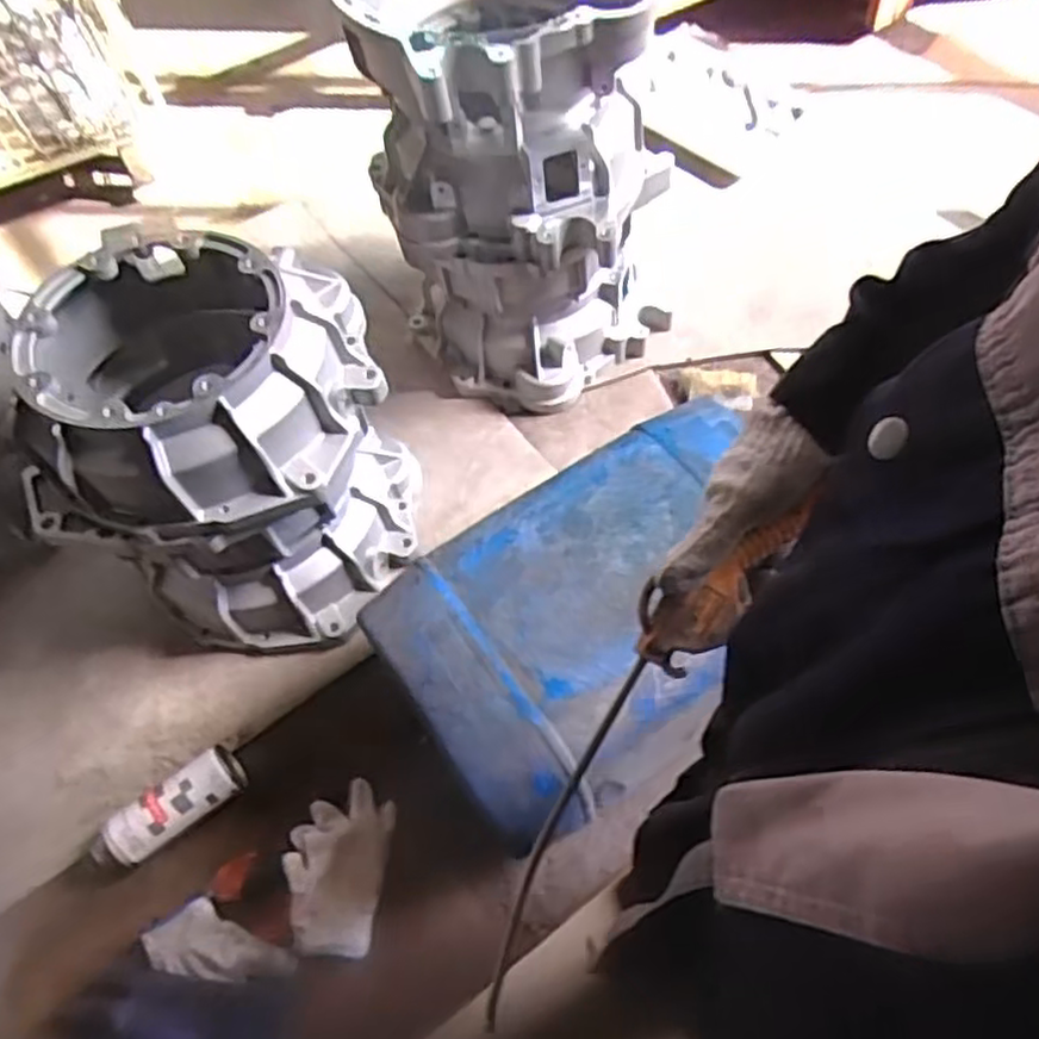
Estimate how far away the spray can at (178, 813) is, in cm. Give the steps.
Endpoints: (94, 860), (238, 761)
Physical size ~ 18.8 cm
Apparent size = sqrt((238 - 94)**2 + (860 - 761)**2) = 175 px
Focal length ~ 830 px
Distance from the camera = focal length * physical size / apparent size = 830 * 18.8 / 175 = 89.2 cm
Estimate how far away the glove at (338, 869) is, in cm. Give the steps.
Endpoints: (355, 778), (319, 957)
Physical size ~ 19.0 cm
Apparent size = sqrt((355 - 319)**2 + (957 - 778)**2) = 183 px
Distance from the camera = focal length * physical size / apparent size = 830 * 19.0 / 183 = 86.2 cm
